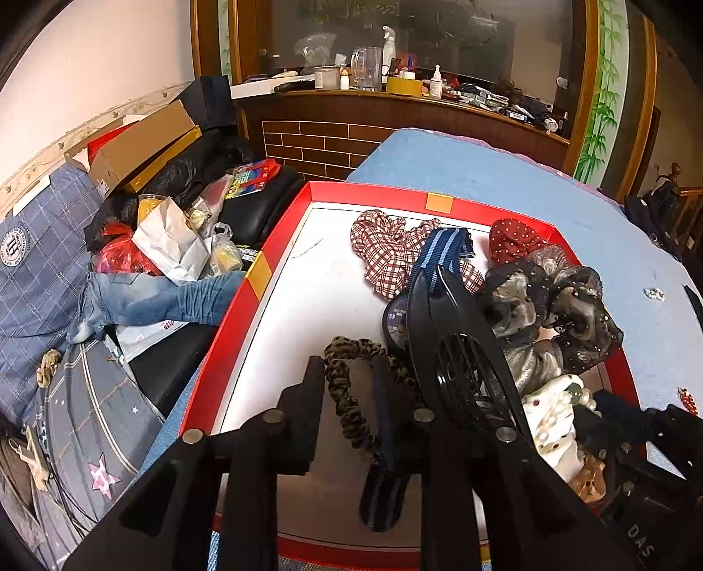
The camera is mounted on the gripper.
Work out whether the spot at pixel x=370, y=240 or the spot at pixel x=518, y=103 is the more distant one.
The spot at pixel x=518, y=103.
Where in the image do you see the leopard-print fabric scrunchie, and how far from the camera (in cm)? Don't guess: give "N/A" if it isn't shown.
x=346, y=395, 12.6 cm
